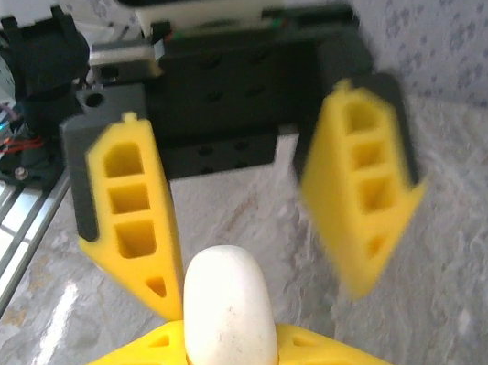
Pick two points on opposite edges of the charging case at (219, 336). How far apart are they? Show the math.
Physical size ≈ 1.9 cm
Opposite edges: (185, 336), (276, 336)
Size in pixels = 276 - 185 = 91 px
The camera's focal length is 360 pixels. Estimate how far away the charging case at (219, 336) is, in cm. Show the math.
Depth = focal length · physical size / size in pixels = 360 · 1.9 / 91 = 7.5 cm
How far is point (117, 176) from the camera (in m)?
0.113
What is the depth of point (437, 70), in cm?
66.6
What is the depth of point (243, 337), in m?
0.071
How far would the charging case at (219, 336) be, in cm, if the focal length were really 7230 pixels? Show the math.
Depth = focal length · physical size / size in pixels = 7230 · 1.9 / 91 = 151.0 cm
